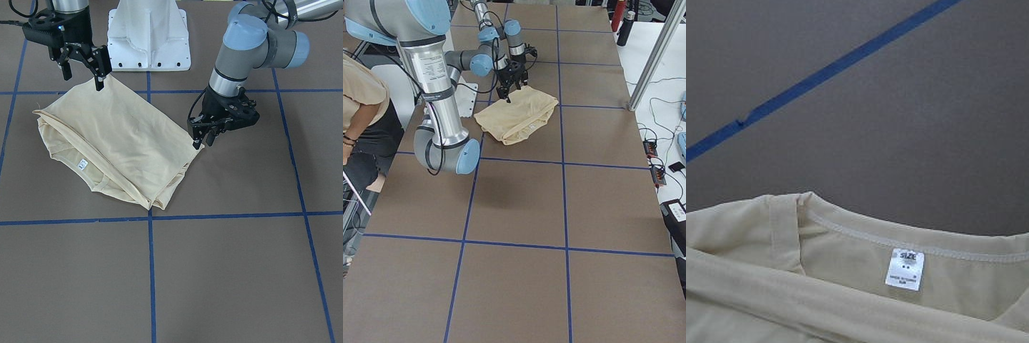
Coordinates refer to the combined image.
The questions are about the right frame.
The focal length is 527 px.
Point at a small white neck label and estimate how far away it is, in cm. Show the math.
Pixel: (906, 268)
Edge pixels: (901, 287), (909, 250)
Size in the image = √((909 - 901)² + (287 - 250)²) = 38 px
Real size ≈ 2.4 cm
Distance from the camera = focal length × real size / size in the image = 527 × 2.4 / 38 = 33.3 cm
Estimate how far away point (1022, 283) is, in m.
0.316
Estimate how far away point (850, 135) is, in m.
0.363
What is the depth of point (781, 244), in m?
0.347
